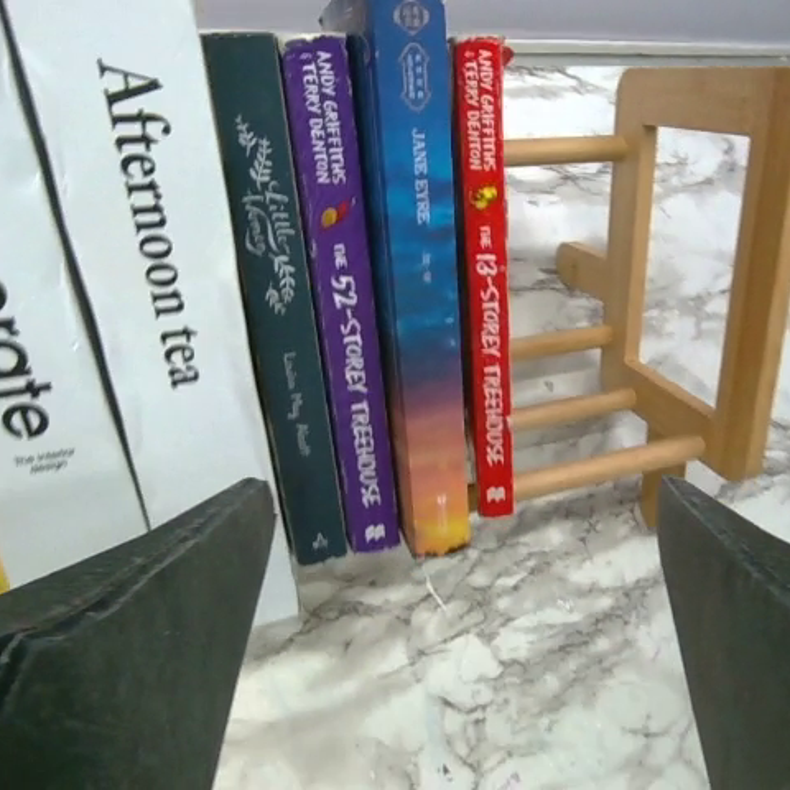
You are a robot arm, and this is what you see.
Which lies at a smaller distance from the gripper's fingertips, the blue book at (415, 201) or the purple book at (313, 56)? blue book
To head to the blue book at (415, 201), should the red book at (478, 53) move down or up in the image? down
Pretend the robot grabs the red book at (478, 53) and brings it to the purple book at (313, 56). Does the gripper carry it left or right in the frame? left
